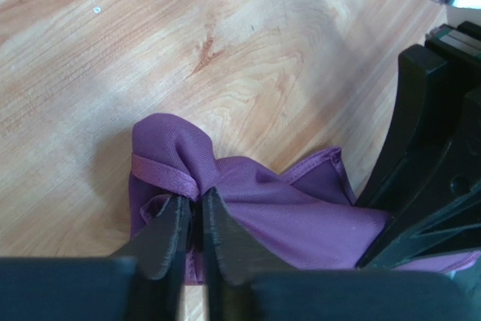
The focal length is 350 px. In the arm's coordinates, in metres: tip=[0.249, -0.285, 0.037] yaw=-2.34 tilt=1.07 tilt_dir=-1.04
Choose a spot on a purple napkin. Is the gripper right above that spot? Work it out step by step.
Purple napkin: at (293, 208)
Going straight down, the gripper lands at: (170, 196)
Error right in the image ≈ 0.056 m
Error up in the image ≈ -0.005 m
Image right, in the arm's axes = (cos(yaw), sin(yaw)) = (cos(-2.34), sin(-2.34)) = (-0.696, -0.718)
Image up, in the arm's axes = (-sin(yaw), cos(yaw)) = (0.718, -0.696)
Move = error right * image right + error up * image up = 0.056 * (-0.696, -0.718) + (-0.005) * (0.718, -0.696) = (-0.043, -0.037) m
Target = tip + move = (0.249, -0.285) + (-0.043, -0.037) = (0.206, -0.322) m
Length of the move = sqrt((-0.043)^2 + (-0.037)^2) = 0.057 m
Lined up (within 0.02 m)? 0.057 >= 0.02, so no
